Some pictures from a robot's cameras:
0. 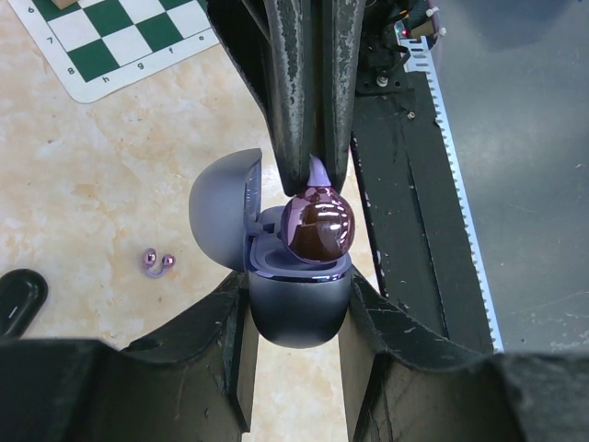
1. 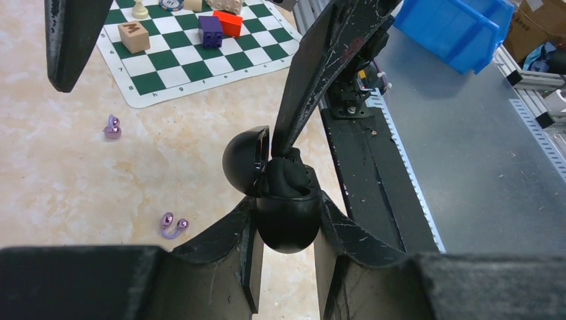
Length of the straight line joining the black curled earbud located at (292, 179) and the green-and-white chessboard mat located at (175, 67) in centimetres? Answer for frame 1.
40.7 centimeters.
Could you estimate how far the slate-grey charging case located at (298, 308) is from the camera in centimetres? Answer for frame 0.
9.6 centimeters.
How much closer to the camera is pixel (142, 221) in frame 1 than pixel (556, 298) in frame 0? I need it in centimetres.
15.7 centimeters.
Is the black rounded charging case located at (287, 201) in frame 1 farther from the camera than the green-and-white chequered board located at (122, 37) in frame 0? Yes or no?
No.
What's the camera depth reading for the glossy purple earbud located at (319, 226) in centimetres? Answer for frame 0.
9.1 centimeters.
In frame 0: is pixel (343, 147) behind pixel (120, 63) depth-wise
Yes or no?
No.
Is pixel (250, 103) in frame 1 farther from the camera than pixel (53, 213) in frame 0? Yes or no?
Yes.
